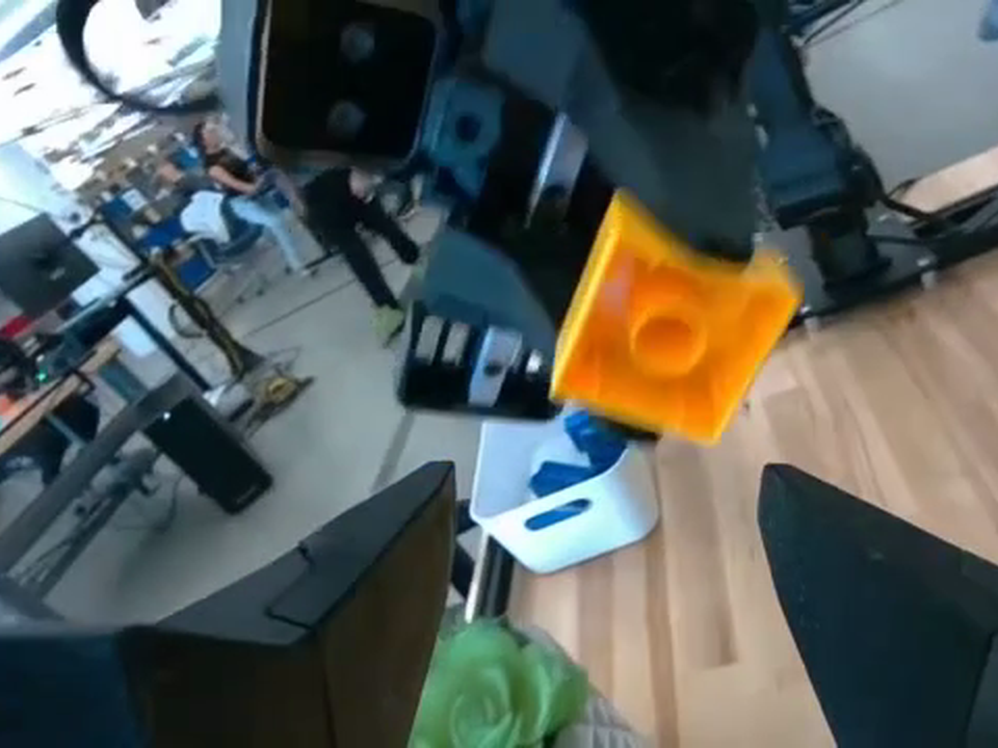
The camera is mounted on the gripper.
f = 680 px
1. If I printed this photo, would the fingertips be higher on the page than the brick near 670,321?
no
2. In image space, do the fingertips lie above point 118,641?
yes
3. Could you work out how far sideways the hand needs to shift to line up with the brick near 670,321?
right by 0.9 cm
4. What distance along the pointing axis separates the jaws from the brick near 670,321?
1.9 cm
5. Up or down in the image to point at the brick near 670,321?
up
